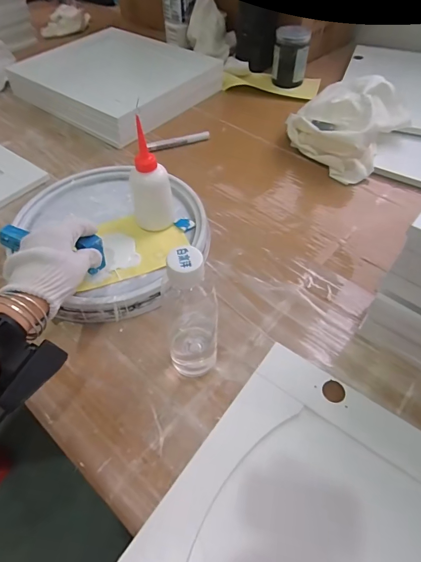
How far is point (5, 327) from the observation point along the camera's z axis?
334 millimetres

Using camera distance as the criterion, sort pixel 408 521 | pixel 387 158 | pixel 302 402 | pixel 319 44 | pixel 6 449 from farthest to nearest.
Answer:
pixel 6 449
pixel 319 44
pixel 387 158
pixel 302 402
pixel 408 521

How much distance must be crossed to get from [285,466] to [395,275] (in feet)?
0.743

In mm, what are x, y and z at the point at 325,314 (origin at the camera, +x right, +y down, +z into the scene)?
(157, 46, 496)

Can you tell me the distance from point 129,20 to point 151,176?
98.9 cm

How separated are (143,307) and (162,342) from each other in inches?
2.21

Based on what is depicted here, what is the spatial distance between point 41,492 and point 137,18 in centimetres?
144.9

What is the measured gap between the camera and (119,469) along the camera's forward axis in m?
0.381

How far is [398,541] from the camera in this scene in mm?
328

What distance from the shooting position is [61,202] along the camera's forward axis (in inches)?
23.61

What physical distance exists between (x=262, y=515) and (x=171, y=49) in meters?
1.018

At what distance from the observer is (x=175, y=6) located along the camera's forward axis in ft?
3.069

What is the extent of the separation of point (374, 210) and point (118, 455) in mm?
541

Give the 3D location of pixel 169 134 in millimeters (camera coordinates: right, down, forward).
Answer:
(-87, -314, 778)

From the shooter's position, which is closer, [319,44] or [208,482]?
[208,482]

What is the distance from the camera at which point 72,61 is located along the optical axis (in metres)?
0.902

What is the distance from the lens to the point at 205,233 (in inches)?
21.47

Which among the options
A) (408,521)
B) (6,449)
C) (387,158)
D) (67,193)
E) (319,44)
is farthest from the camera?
(6,449)

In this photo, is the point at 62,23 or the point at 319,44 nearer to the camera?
the point at 319,44

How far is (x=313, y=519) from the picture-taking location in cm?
34.2

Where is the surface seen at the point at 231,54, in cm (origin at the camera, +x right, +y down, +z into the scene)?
(5.7, -60.0, 96.1)

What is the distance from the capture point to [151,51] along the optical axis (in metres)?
0.931

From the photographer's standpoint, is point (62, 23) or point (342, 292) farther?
point (62, 23)
